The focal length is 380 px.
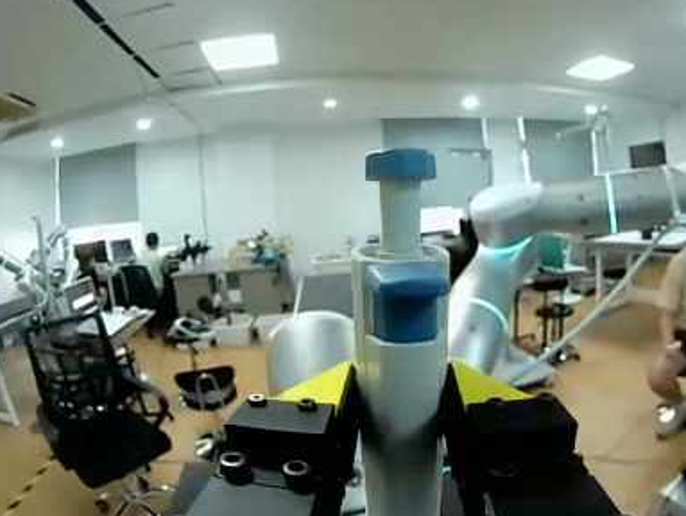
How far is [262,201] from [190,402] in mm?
3644

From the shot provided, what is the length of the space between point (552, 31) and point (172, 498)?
3663 millimetres

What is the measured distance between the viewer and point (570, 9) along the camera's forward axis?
6.589 feet

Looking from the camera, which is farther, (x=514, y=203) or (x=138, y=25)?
(x=138, y=25)

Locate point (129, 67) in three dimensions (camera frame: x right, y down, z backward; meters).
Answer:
(-1.908, -1.554, -2.607)

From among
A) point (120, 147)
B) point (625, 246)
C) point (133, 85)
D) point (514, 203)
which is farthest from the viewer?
point (120, 147)

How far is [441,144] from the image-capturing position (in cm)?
549.0

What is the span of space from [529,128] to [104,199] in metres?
6.892

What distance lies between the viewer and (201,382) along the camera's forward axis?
1.711 metres

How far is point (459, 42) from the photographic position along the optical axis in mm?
2852

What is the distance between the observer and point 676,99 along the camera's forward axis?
392.0 cm

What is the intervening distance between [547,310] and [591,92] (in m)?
3.361

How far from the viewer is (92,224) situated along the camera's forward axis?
195.39 inches

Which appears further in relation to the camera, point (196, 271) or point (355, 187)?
point (355, 187)

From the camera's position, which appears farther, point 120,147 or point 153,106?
point 120,147

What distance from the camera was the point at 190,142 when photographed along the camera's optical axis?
5013 mm

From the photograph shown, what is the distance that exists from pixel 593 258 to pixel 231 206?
15.626 feet

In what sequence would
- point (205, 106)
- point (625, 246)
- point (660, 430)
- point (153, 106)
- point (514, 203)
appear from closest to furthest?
point (514, 203), point (660, 430), point (625, 246), point (153, 106), point (205, 106)

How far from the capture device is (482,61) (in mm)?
3296

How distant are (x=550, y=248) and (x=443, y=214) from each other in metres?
2.977

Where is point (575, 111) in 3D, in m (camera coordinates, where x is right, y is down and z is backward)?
(3.677, -2.305, -4.921)

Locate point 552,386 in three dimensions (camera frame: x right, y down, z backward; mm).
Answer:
(1353, 891, -2157)

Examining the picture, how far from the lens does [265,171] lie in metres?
5.086
